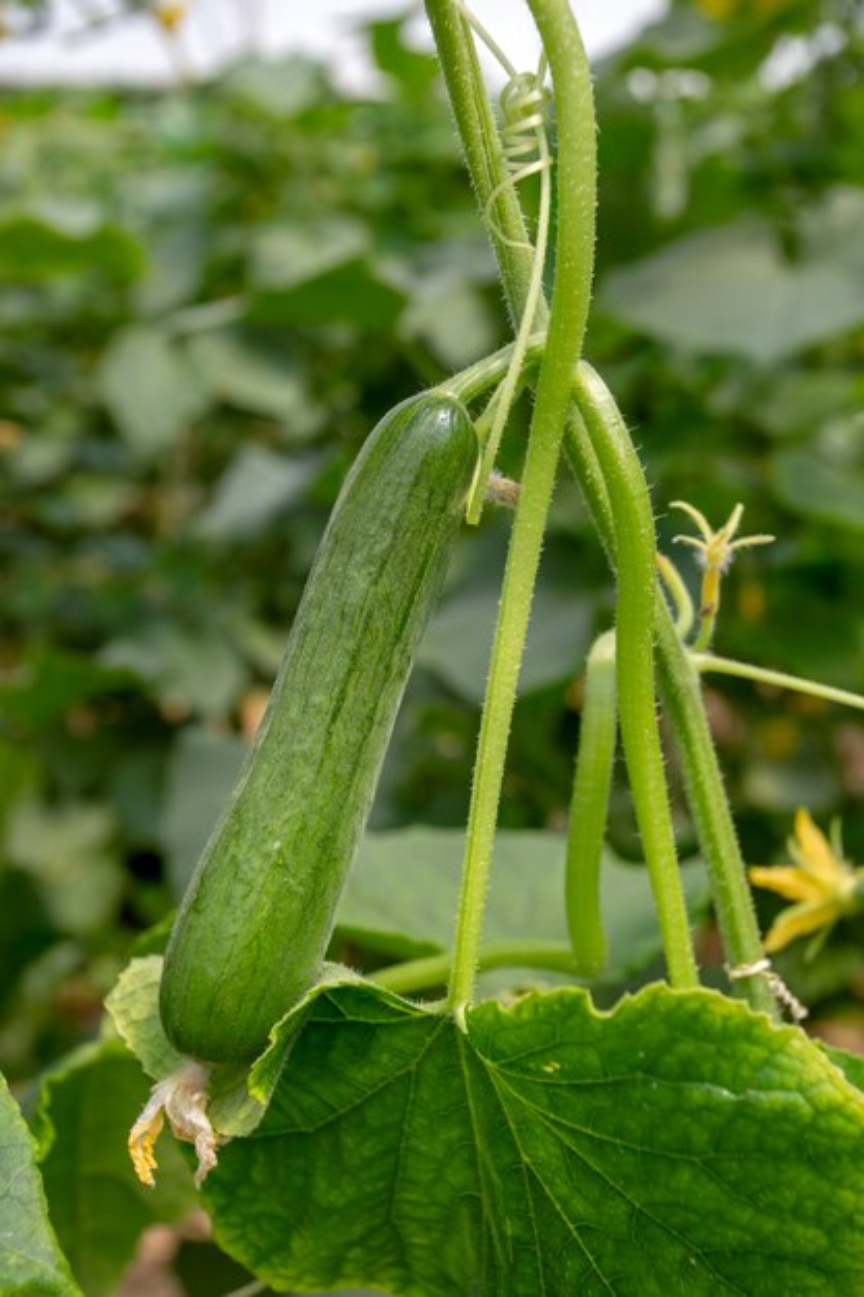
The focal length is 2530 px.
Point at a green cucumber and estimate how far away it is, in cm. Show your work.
Location: (322, 742)
Edges: (204, 1059), (440, 400)
Size in the image = √((440 - 204)² + (1059 - 400)²) = 700 px
Real size ≈ 15.5 cm
Distance = focal length · real size / size in the image = 2530 · 15.5 / 700 = 56.0 cm
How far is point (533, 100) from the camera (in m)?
0.564
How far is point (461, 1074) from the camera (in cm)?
56.3
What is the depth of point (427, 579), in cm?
57.1
